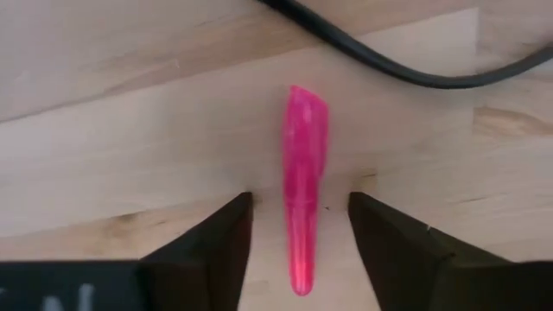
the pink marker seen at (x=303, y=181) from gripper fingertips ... 15 mm.
